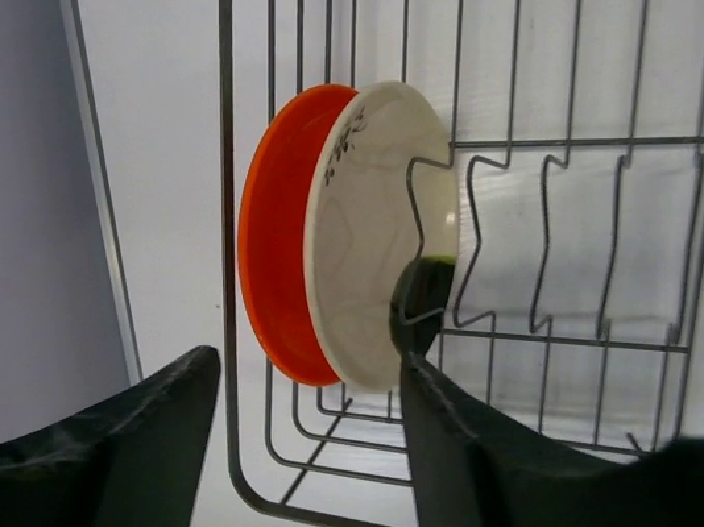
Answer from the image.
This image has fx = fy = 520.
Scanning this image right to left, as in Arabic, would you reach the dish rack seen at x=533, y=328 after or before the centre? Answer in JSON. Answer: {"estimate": "before"}
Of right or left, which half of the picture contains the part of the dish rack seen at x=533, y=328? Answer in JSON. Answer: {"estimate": "right"}
